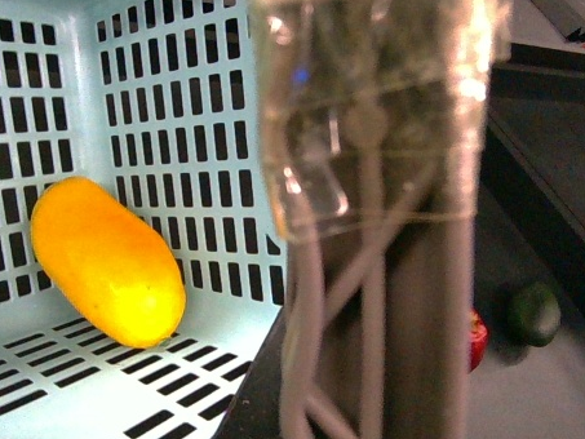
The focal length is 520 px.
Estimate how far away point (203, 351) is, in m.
0.291
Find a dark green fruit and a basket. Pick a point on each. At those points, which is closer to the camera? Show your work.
Dark green fruit: pixel (533, 318), depth: about 68.3 cm
Basket: pixel (34, 45), depth: about 30.7 cm
Depths: 30.7 < 68.3
Closer to the camera: basket
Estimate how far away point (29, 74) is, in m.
0.308
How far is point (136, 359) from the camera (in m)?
0.284
